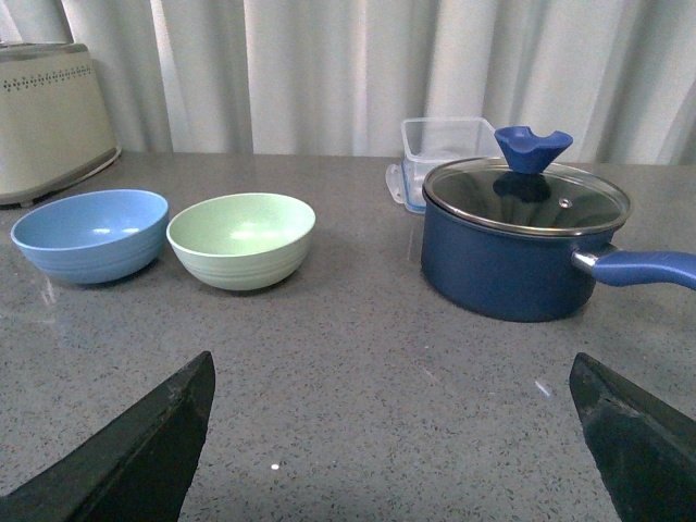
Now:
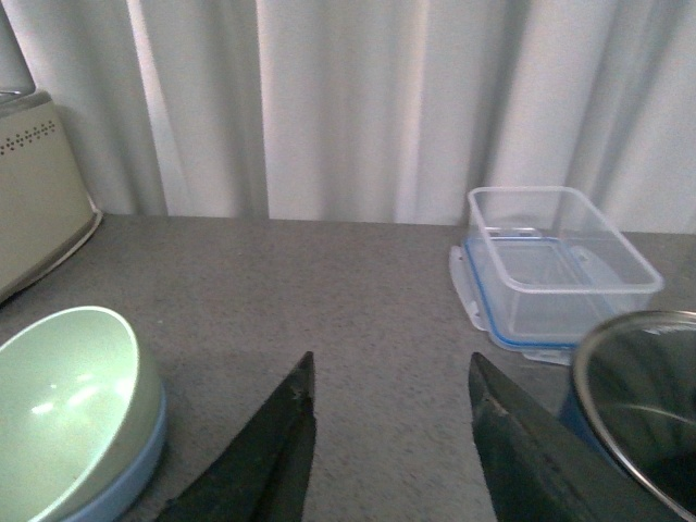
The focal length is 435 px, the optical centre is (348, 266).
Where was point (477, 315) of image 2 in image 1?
[398, 195]
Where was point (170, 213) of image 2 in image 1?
[174, 150]
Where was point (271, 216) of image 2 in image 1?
[255, 152]
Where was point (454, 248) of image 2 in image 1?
[391, 165]
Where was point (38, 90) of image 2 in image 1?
[76, 43]
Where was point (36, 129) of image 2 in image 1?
[73, 70]
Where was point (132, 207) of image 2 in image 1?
[144, 146]
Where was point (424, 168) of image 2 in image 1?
[372, 107]
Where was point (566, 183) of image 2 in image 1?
[483, 120]
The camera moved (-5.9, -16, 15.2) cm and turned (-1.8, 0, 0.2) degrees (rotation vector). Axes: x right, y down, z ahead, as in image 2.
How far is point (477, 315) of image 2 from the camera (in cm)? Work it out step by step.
Match in image 1: (398, 195)
Lens distortion: small
Corrected for the turn = (398, 195) rotated by (1.8, 0, -0.2) degrees = (398, 181)
Parallax in y = 181 - 315 = -134 px
Pixels from centre = 181 - 266 = -85 px
Depth = (focal length · move down - pixels from centre · move ahead) / parallax = (435 · (-16) - (-85) · 15.2) / (-134) = (-6960 - (-1292)) / (-134) = -5668 / (-134) = 42.3 cm
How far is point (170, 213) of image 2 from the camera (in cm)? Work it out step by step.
Match in image 1: (174, 150)
Lens distortion: small
Corrected for the turn = (174, 150) rotated by (1.8, 0, -0.2) degrees = (172, 136)
Parallax in y = 136 - 213 = -77 px
Pixels from centre = 136 - 266 = -130 px
Depth = (focal length · move down - pixels from centre · move ahead) / parallax = (435 · (-16) - (-130) · 15.2) / (-77) = (-6960 - (-1976)) / (-77) = -4984 / (-77) = 64.7 cm
